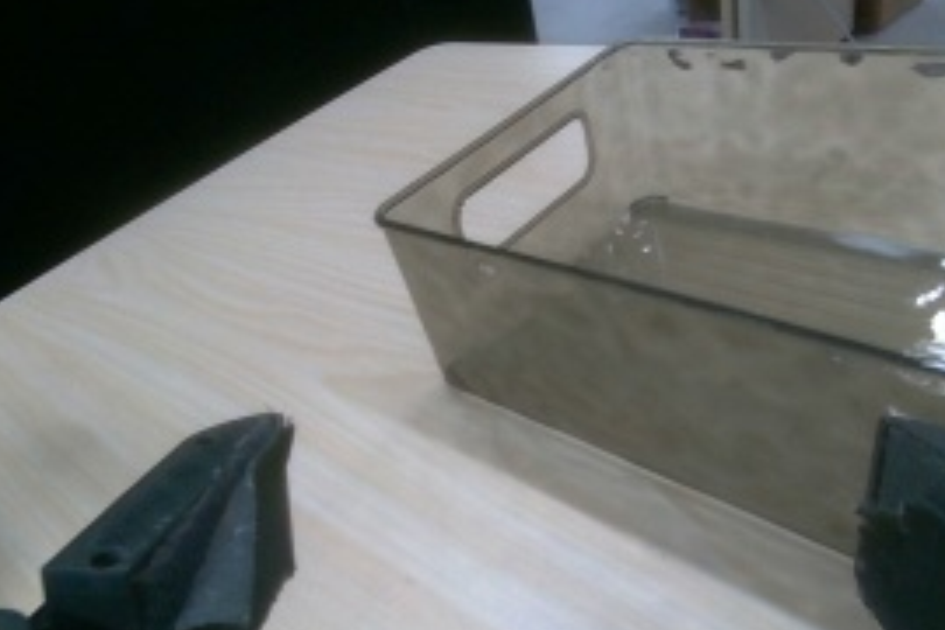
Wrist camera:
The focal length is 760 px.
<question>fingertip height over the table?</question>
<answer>0.109 m</answer>
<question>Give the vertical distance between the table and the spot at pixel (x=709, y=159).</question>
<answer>0.025 m</answer>
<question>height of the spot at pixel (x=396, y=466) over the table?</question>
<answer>0.000 m</answer>
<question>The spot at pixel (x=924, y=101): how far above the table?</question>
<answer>0.057 m</answer>
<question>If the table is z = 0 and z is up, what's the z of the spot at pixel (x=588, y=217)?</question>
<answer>0.017 m</answer>
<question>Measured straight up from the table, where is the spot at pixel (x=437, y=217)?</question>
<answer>0.062 m</answer>
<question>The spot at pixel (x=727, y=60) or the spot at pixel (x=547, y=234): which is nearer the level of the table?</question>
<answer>The spot at pixel (x=547, y=234)</answer>
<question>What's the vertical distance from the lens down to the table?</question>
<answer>0.189 m</answer>
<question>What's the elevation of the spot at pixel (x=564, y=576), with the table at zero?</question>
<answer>0.000 m</answer>
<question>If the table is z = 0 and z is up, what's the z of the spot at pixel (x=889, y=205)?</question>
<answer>0.016 m</answer>
